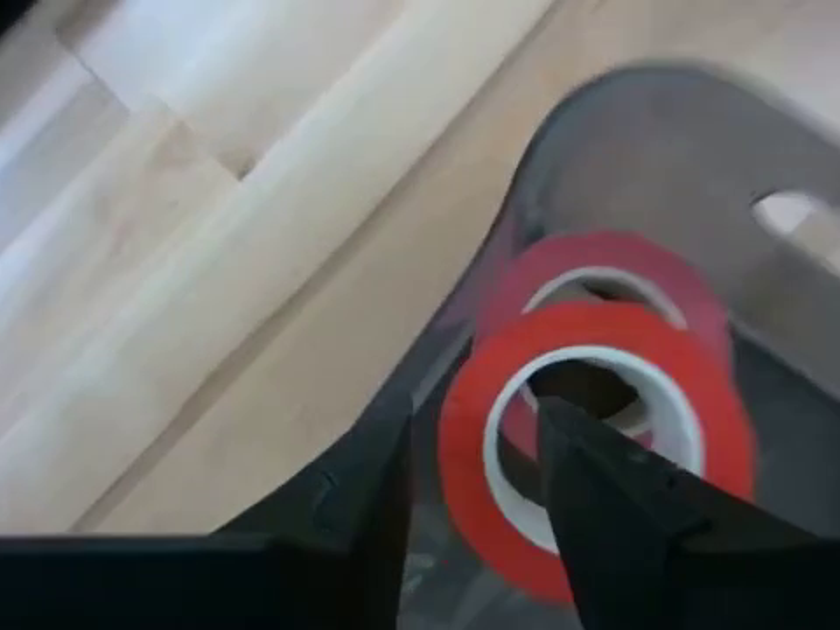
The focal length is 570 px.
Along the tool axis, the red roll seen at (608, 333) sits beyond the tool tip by 18 mm.
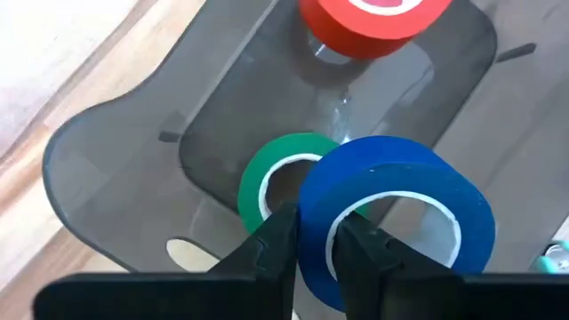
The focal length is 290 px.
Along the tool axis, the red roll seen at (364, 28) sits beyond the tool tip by 37 mm.
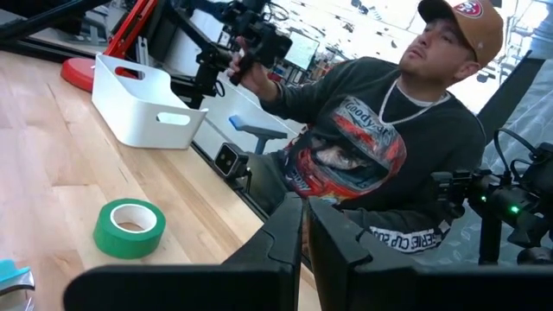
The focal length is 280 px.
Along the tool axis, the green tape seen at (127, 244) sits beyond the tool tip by 114 mm.
